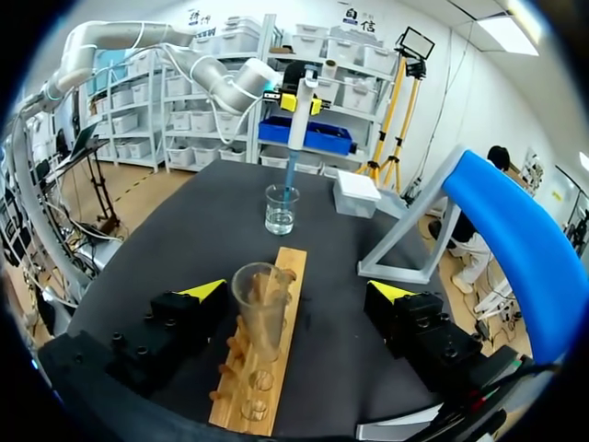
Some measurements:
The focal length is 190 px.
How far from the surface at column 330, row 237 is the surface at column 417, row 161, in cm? Approximately 233.9 centimetres.
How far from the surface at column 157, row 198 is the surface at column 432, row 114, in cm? Approximately 324.5 centimetres.
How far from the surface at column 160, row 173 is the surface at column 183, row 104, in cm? Approximately 97.3 centimetres.
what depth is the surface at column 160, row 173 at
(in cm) About 201.1 centimetres from the camera.
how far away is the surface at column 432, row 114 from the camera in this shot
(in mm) It's about 1709 millimetres away.
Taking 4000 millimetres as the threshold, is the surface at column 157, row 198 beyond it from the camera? No.
